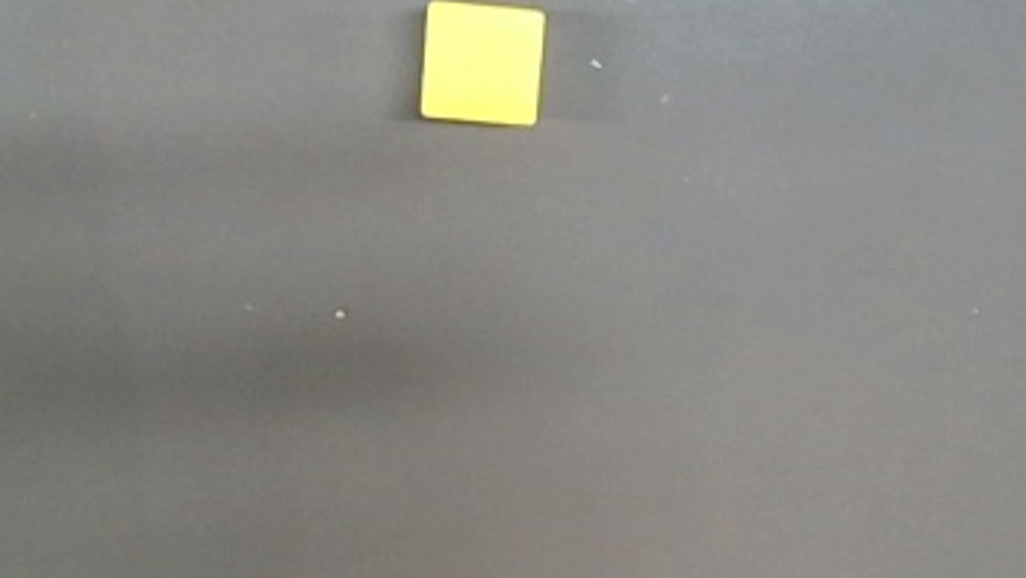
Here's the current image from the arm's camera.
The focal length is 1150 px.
Tell me if the small bright yellow cube at pixel x=484, y=48 would slide into a 2 cm opening without touching the sides. True or false?
False

Give me the depth of the small bright yellow cube at pixel x=484, y=48. Use cm.
Approximately 48.2 cm

